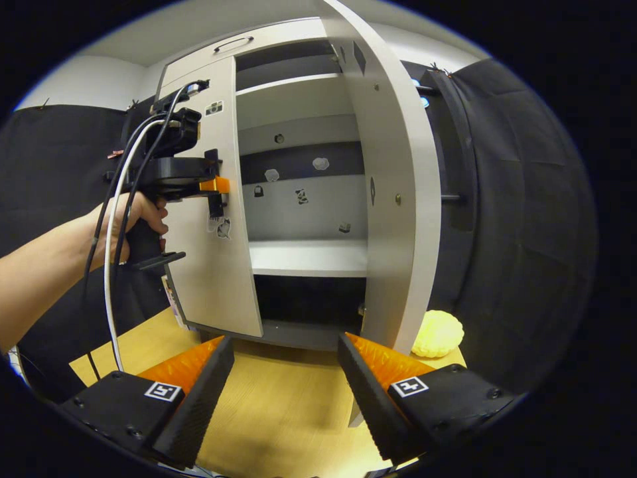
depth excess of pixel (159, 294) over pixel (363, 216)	7 inches
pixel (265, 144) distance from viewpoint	22 inches
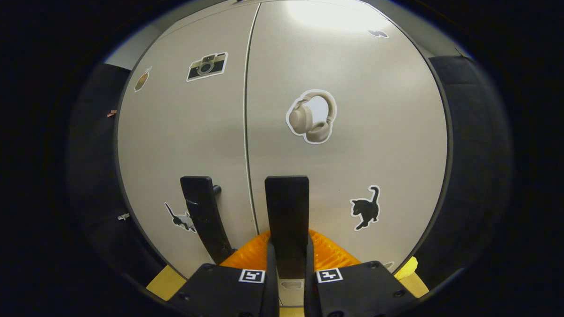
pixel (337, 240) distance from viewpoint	6 inches
